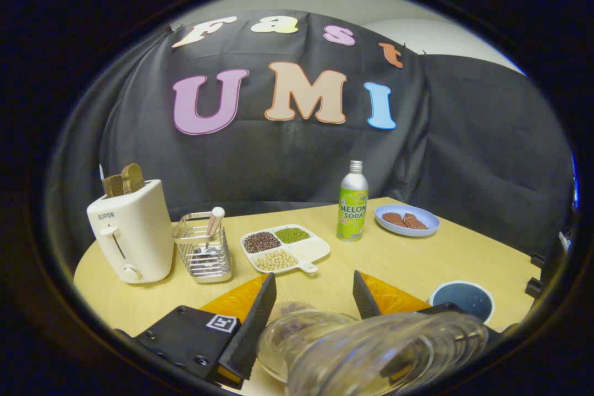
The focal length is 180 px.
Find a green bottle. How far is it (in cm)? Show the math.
Pixel: (353, 185)
Edge pixels: (339, 199), (366, 202)
Apparent size = √((366 − 339)² + (202 − 199)²) = 27 px
Real size ≈ 5.4 cm
Distance = focal length × real size ÷ apparent size = 180 × 5.4 ÷ 27 = 36.0 cm
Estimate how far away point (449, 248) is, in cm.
33.5
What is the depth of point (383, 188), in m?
0.84
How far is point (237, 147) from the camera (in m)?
0.56
